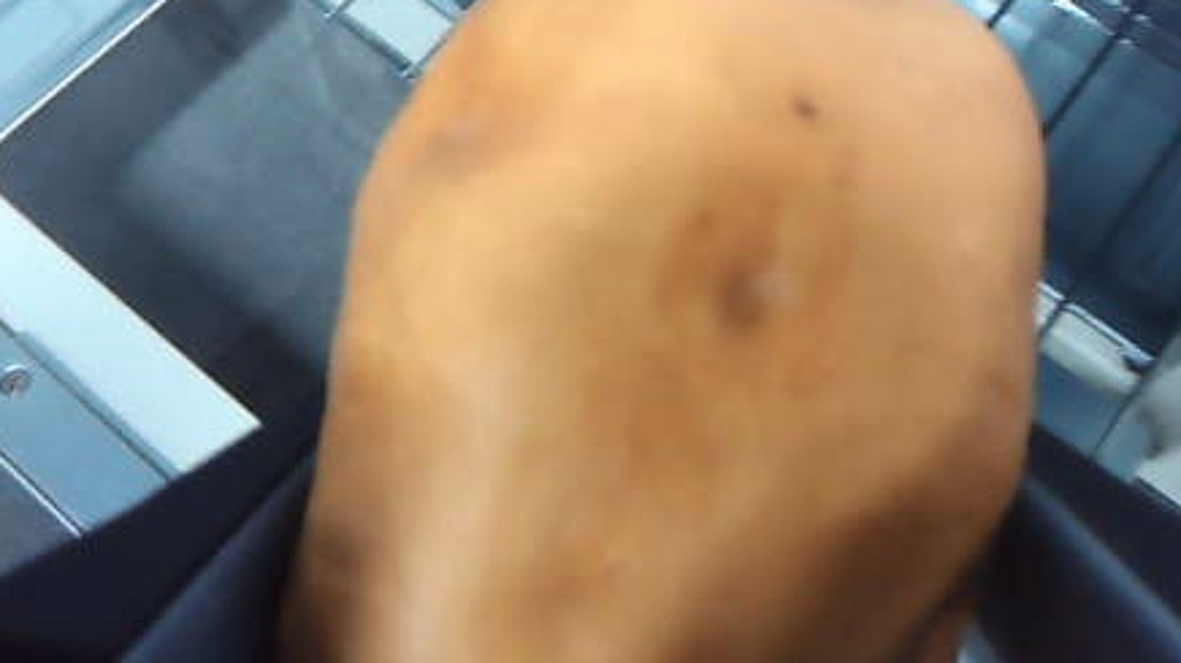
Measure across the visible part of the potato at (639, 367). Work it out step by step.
Physical size ≈ 5.2 cm
Edges: (343, 314), (1025, 437)
Size in the image = √((1025 − 343)² + (437 − 314)²) = 693 px
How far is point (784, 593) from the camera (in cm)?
7.9
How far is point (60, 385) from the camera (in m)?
0.263
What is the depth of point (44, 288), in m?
0.273
